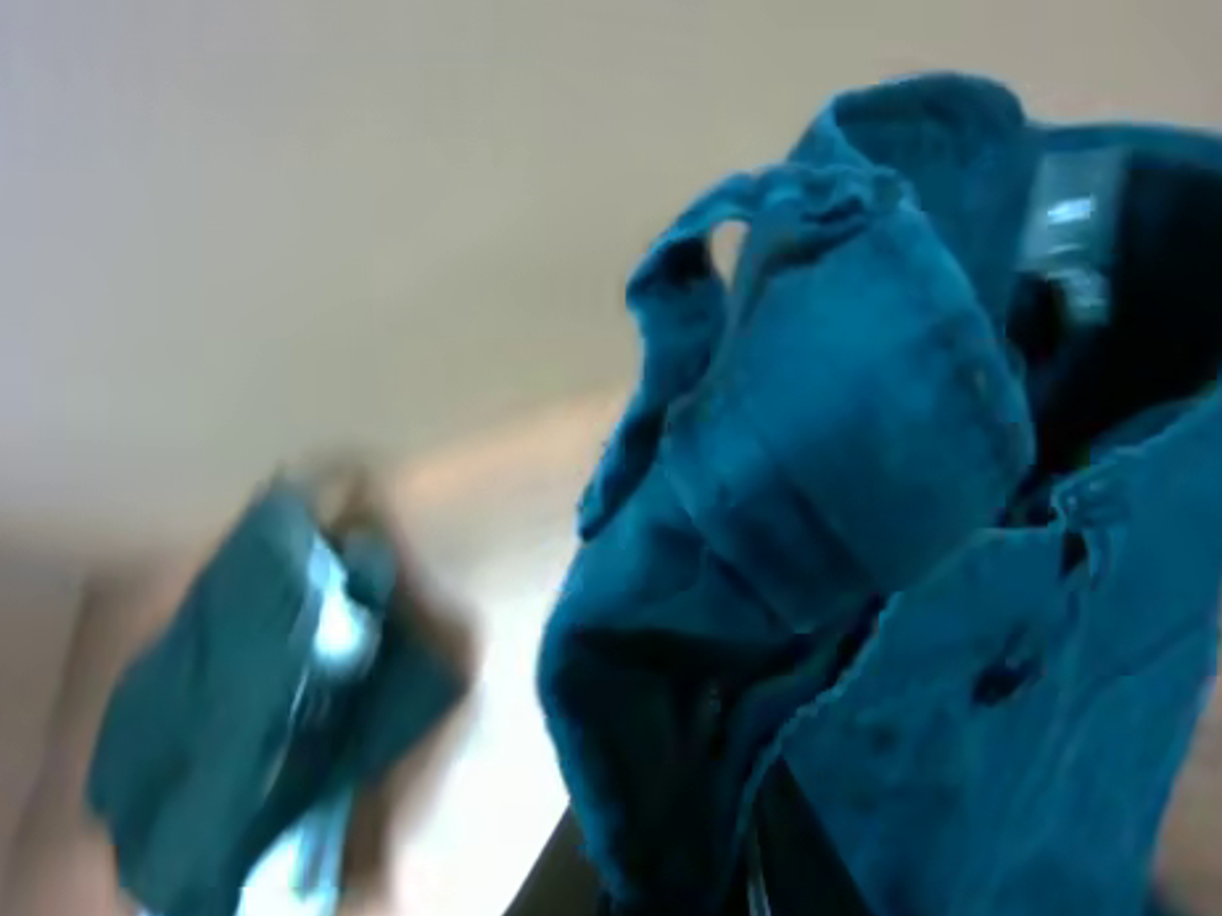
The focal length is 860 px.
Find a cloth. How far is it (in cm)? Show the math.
Position in the image: (244, 740)
Edges: (114, 846), (392, 565)
Apparent size = sqrt((392 - 114)**2 + (846 - 565)**2) = 395 px
Real size ~ 26.8 cm
Distance from the camera = focal length * real size / apparent size = 860 * 26.8 / 395 = 58.3 cm
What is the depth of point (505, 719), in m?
0.563
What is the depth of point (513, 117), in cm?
37.1
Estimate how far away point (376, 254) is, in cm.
44.8
